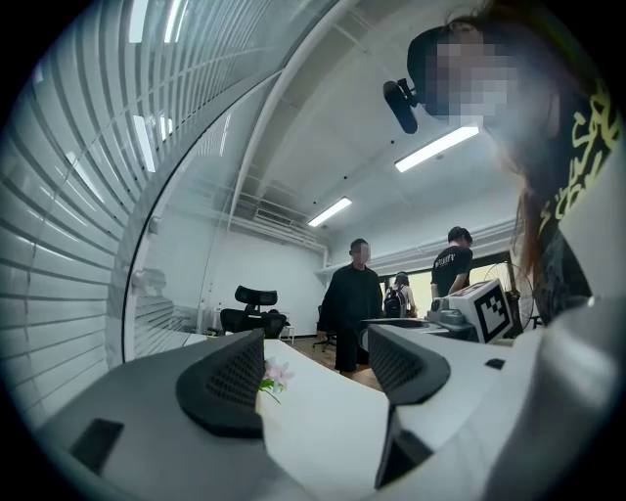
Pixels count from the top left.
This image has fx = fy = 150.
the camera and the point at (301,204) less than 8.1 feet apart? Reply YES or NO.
NO
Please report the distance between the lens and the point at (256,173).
8.5 feet
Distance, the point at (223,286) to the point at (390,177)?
12.8 feet
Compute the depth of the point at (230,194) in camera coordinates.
4.9 feet
